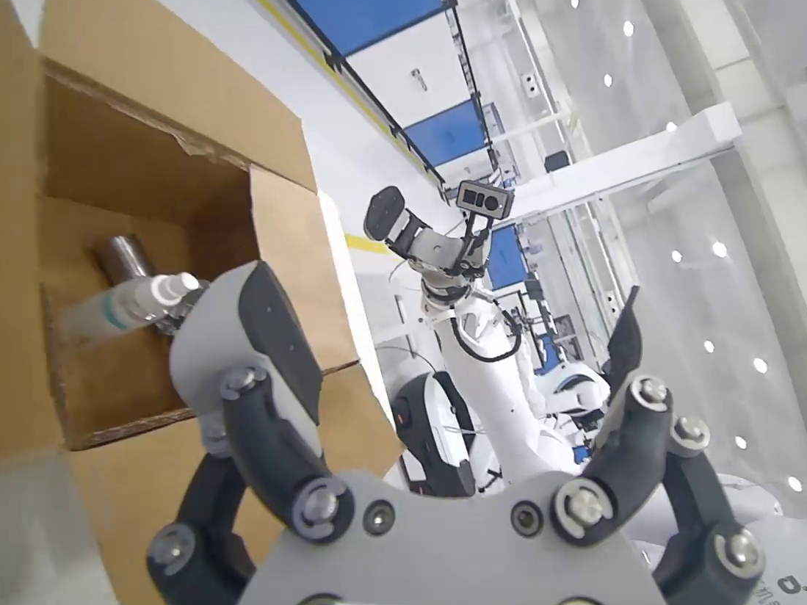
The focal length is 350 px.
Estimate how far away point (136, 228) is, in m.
0.372
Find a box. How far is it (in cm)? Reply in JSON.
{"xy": [126, 124], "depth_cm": 25.9}
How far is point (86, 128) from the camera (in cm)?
24.7
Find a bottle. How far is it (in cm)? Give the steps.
Pixel: (133, 304)
Edge pixels: (120, 284), (137, 328)
Size in the image = √((137 − 120)² + (328 − 284)²) = 47 px
Physical size ≈ 3.8 cm
Depth = focal length × physical size ÷ size in the image = 350 × 3.8 ÷ 47 = 28.3 cm
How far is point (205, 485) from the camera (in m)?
0.072
